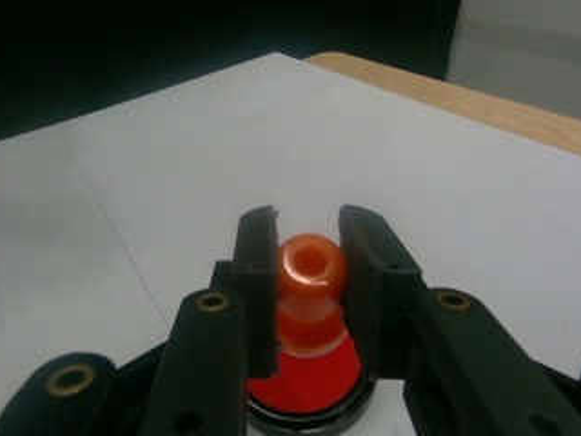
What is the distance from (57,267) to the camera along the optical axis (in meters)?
0.244

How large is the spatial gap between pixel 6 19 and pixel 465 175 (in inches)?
20.83

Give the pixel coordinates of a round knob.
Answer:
[311,273]

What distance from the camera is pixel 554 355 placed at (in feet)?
0.577

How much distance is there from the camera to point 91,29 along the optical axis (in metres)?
0.517

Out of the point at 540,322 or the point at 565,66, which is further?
the point at 565,66

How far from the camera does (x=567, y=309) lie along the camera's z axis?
19.3 cm

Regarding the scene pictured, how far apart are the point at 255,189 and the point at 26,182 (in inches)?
8.02

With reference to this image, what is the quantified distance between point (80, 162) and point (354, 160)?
0.790 ft

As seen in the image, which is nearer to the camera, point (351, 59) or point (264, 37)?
point (351, 59)

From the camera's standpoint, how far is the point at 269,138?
0.350 metres

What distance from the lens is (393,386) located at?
17.1 centimetres

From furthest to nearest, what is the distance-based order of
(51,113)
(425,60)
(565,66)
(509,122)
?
1. (565,66)
2. (425,60)
3. (51,113)
4. (509,122)

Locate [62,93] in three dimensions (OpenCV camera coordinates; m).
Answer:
(-0.302, -0.165, 0.506)

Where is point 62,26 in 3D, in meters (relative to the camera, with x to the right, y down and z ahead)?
(-0.293, -0.246, 0.491)

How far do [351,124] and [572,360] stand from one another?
24.4 centimetres

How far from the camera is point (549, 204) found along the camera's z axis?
0.829 ft

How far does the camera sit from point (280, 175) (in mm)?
304
